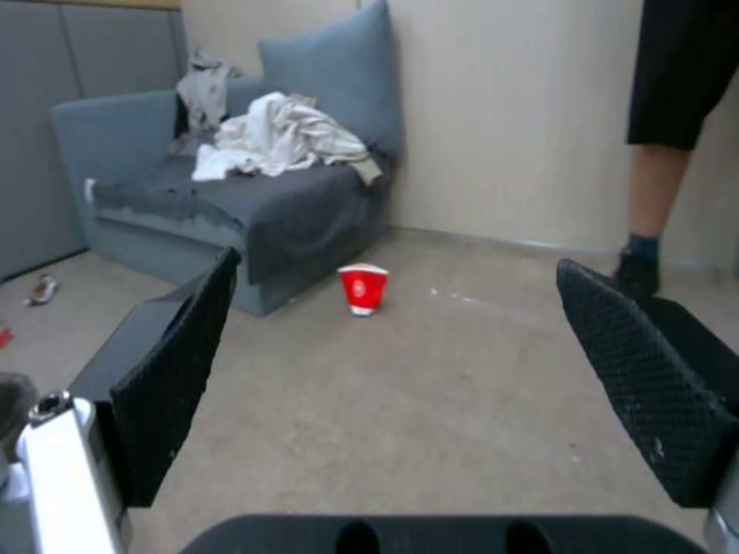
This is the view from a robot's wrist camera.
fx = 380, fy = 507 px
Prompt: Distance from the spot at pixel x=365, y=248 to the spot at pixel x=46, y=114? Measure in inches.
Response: Looks like 61.3 inches.

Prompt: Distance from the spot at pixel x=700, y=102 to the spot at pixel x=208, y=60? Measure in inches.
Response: Looks like 79.4 inches.

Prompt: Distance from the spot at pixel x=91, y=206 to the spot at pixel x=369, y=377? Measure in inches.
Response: Looks like 62.6 inches.

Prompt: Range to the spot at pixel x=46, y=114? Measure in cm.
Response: Roughly 170.3 centimeters from the viewpoint.

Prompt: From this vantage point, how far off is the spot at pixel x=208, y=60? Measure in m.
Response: That's 1.942 meters.

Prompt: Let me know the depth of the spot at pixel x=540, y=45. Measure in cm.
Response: It's 119.1 centimeters away.

